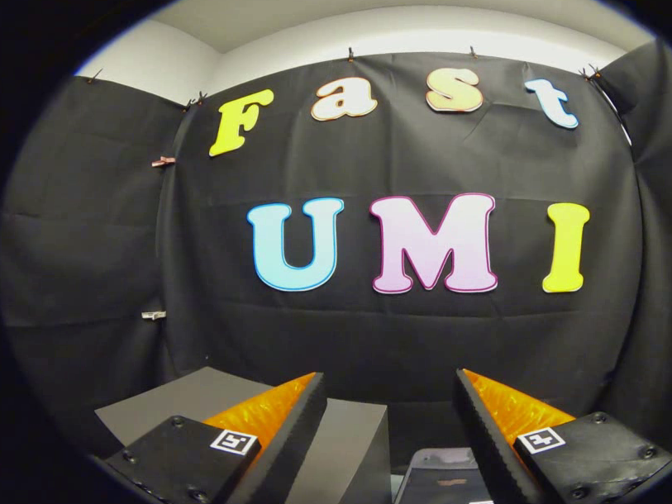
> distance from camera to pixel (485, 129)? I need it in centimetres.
61.3 centimetres
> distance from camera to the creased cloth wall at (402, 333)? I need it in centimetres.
68.2 centimetres
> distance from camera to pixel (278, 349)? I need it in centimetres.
81.4 centimetres
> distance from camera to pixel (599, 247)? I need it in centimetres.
48.5 centimetres
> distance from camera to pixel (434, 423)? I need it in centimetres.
63.4 centimetres
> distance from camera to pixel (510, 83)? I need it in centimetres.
57.5 centimetres
